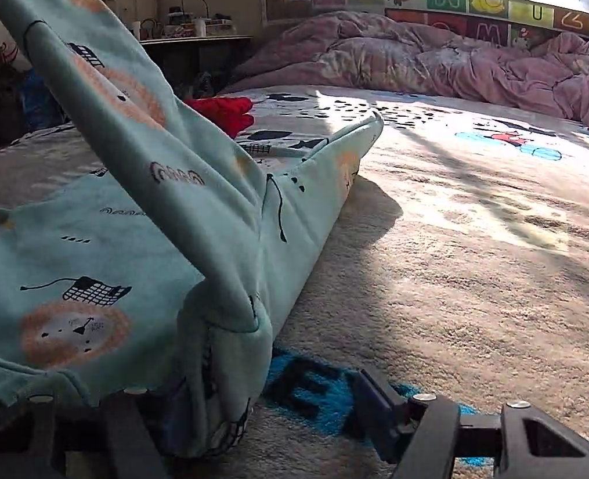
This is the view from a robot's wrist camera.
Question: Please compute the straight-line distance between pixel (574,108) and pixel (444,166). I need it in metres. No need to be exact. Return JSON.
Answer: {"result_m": 1.00}

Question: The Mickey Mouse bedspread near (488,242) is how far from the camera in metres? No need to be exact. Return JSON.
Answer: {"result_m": 0.30}

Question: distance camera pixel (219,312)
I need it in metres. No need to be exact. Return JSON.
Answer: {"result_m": 0.12}

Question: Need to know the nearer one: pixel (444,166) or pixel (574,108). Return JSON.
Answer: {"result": "pixel (444,166)"}

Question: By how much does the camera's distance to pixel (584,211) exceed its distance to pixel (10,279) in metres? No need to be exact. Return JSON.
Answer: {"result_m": 0.15}

